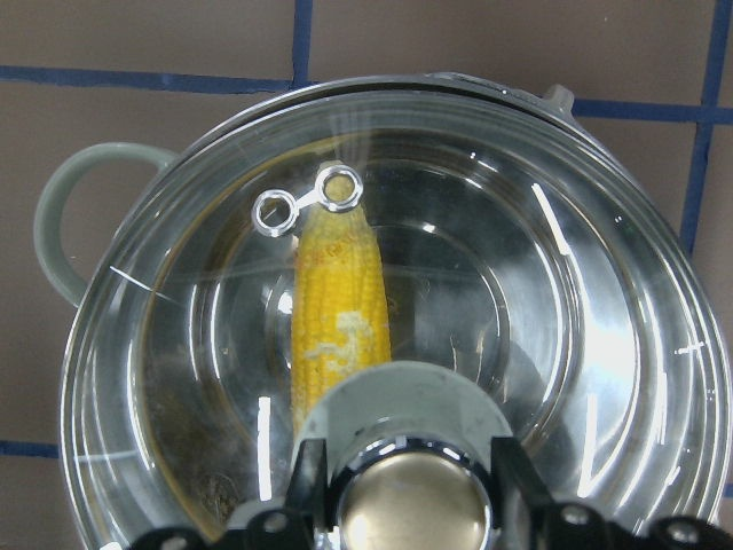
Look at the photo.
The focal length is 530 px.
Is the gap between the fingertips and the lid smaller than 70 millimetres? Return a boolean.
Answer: False
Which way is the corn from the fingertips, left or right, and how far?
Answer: 25 millimetres to the left.
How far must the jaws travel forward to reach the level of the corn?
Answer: About 84 millimetres.
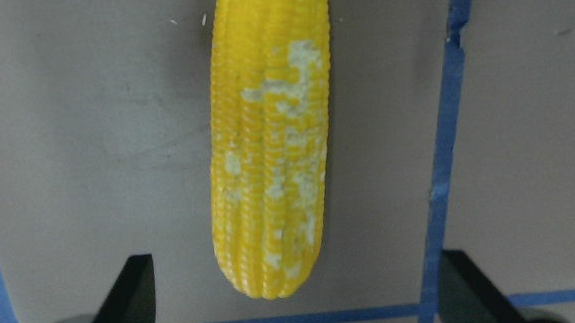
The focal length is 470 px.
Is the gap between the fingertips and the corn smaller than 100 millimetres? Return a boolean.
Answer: True
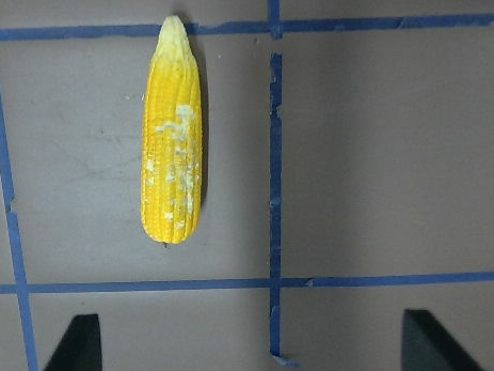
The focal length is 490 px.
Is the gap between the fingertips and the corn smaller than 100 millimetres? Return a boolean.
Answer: False
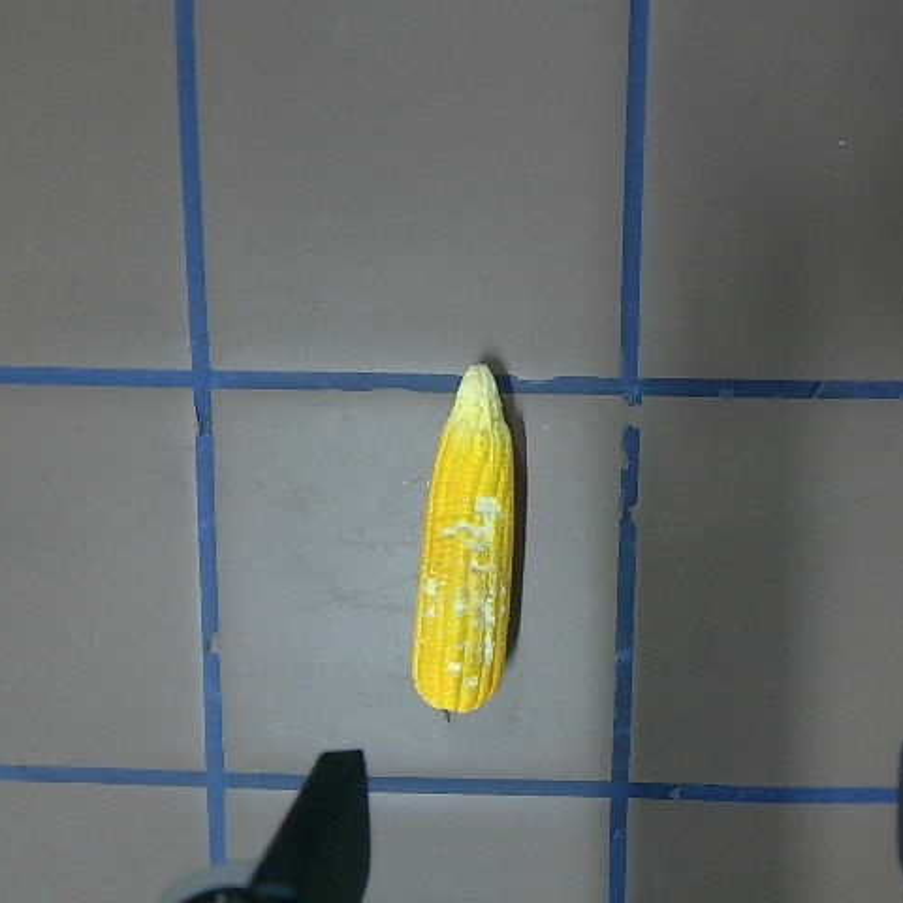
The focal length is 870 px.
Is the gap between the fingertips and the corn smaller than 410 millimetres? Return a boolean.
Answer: True
